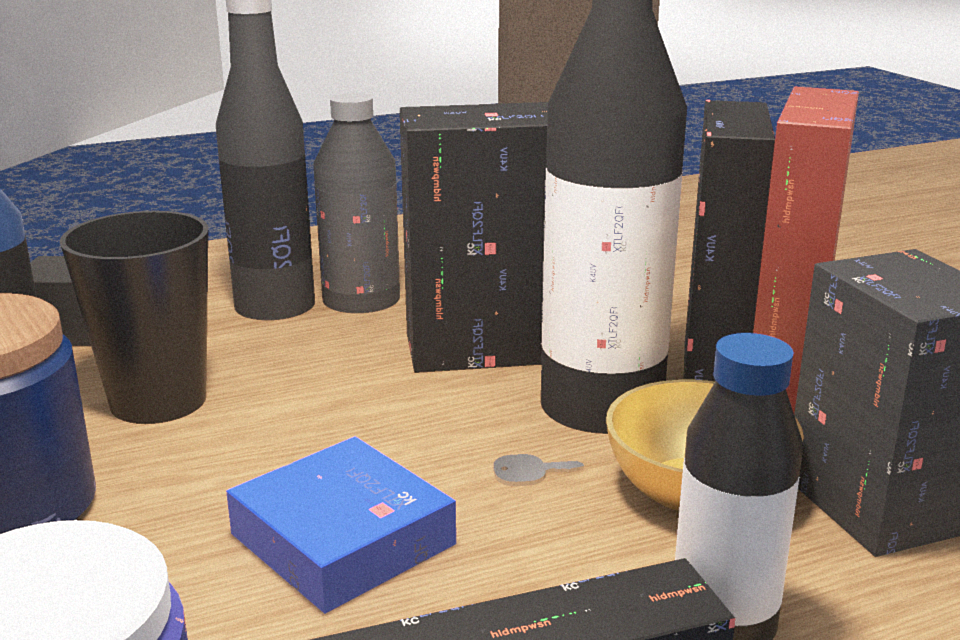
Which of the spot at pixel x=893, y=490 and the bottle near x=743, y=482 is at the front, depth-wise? Pretty sure it's the bottle near x=743, y=482.
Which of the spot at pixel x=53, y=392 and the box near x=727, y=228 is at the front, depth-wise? Pretty sure it's the spot at pixel x=53, y=392.
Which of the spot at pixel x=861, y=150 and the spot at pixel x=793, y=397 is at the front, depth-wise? Pretty sure it's the spot at pixel x=793, y=397.
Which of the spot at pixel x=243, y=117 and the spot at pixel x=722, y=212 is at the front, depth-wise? Pretty sure it's the spot at pixel x=722, y=212.
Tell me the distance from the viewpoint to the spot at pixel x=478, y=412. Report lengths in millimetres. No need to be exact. It's 659 mm away.
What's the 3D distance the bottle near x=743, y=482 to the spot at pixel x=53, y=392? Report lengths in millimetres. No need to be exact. Approximately 323 mm.
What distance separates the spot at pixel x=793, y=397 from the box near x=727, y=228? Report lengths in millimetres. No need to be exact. Roughly 103 mm in a straight line.
